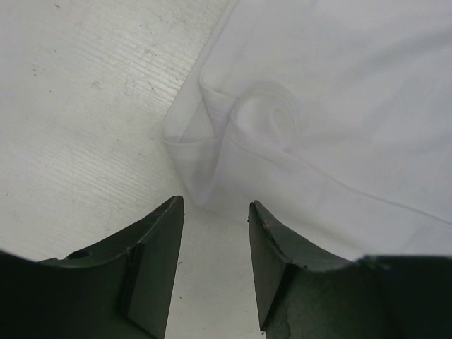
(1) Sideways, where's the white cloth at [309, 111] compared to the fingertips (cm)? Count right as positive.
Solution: 7.2
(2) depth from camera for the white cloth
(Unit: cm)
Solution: 22.2
